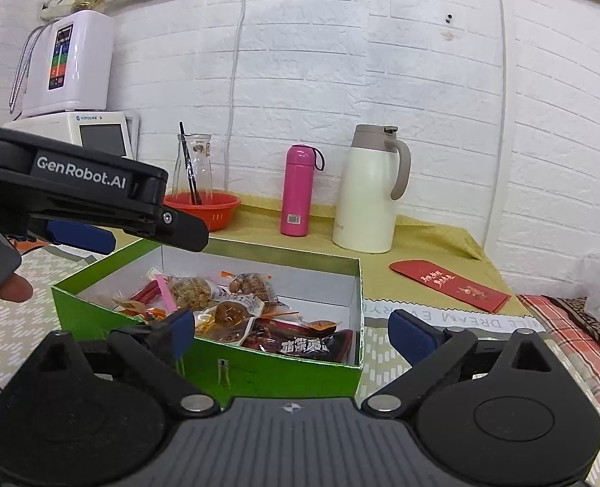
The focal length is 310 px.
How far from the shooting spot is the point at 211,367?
207mm

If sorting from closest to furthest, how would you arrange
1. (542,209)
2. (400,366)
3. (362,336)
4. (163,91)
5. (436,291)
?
(362,336), (400,366), (436,291), (542,209), (163,91)

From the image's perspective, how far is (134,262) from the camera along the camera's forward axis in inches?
14.30

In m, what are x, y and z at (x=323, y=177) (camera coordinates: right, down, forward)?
(0.054, -0.153, 0.730)

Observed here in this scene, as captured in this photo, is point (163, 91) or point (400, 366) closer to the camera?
point (400, 366)

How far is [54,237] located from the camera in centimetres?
16.4

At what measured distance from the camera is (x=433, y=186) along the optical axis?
2.250 feet

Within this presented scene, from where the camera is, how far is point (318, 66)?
0.66 meters

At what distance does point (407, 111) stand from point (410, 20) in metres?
0.23

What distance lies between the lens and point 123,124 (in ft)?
2.44

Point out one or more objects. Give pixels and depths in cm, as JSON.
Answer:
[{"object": "orange packet", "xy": [321, 325], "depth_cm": 30.8}]

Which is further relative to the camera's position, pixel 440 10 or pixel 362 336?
pixel 440 10

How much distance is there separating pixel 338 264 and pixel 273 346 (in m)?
0.15

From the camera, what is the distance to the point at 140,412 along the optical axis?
4.7 centimetres

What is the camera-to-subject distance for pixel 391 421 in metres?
0.05

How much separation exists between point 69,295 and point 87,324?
1.16 inches

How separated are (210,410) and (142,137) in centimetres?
91.1

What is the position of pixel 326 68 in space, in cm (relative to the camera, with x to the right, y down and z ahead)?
(6.2, -40.2, 65.6)
